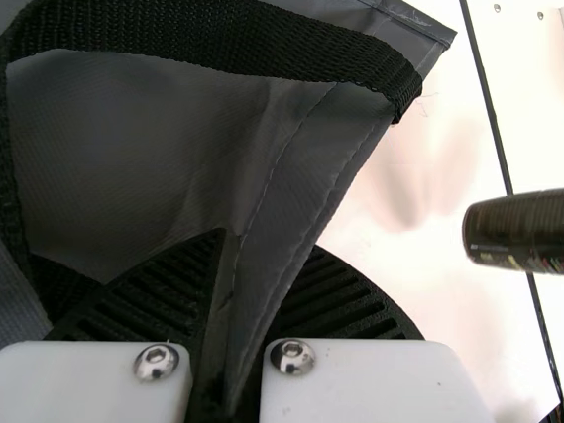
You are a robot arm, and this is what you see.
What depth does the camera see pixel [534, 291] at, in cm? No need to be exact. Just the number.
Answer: 54
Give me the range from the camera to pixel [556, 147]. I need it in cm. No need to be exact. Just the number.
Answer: 62
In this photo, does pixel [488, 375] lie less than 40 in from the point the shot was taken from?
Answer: Yes
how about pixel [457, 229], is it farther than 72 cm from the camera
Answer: No
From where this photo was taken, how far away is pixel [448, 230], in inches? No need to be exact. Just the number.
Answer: 18
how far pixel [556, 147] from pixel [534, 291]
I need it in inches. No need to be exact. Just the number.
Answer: 10
